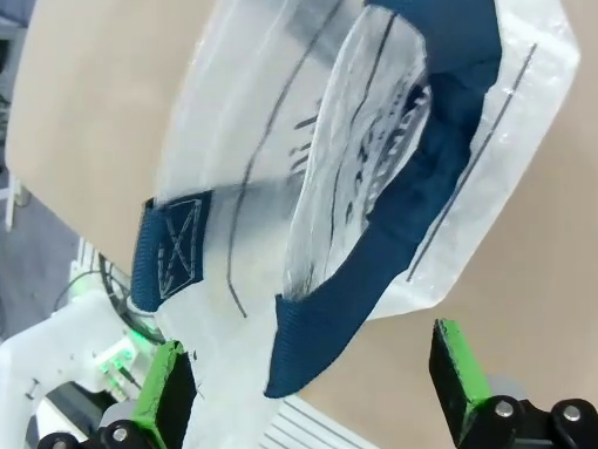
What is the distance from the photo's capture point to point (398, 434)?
38.2 cm

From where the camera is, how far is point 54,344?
61.1 centimetres

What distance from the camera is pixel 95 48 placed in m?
0.479

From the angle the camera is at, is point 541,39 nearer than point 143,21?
Yes

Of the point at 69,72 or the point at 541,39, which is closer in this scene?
the point at 541,39

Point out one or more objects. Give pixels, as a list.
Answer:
- navy handle [413, 195]

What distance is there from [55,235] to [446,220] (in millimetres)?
1914

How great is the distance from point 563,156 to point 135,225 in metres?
0.453

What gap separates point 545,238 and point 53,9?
70.1 centimetres

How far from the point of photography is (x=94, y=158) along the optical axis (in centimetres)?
50.0

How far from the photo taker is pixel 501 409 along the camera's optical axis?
8.6 cm

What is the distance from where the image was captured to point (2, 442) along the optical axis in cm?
45.5

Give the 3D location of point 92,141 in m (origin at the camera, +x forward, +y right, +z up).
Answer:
(0.498, -0.268, 0.110)

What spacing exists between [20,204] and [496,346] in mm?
2260

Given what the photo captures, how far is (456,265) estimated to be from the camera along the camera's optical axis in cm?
33.7

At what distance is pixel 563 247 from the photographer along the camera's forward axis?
29.6 cm

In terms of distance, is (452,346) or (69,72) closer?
(452,346)

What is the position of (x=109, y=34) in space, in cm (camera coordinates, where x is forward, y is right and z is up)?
(46.6, -24.1, 24.3)
